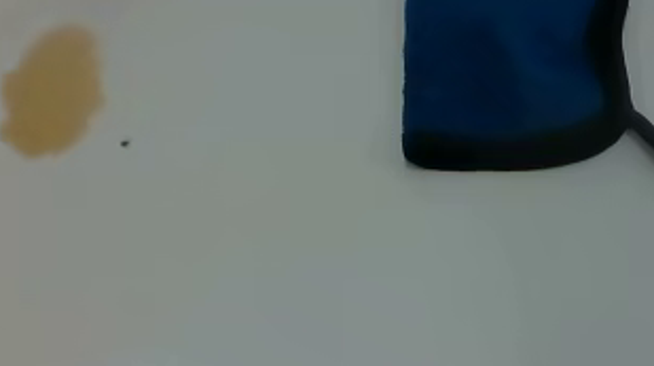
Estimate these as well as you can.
[request] Quick check: width of the stain at <51, 94>? Answer in inches.
[reply] 1.9 inches
